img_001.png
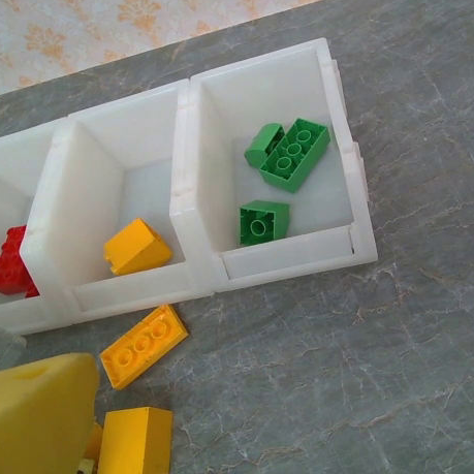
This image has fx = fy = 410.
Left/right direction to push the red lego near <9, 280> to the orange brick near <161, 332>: right.
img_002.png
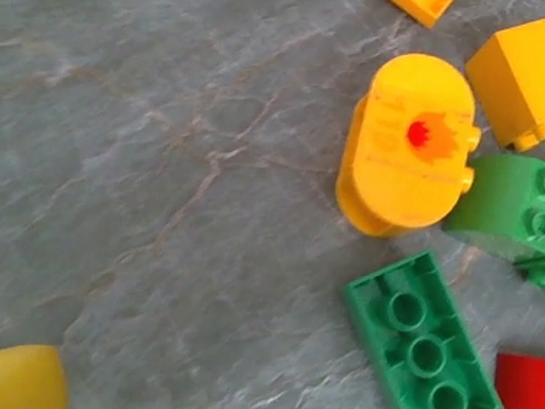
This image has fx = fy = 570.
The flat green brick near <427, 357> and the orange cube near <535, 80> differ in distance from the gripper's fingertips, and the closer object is the flat green brick.
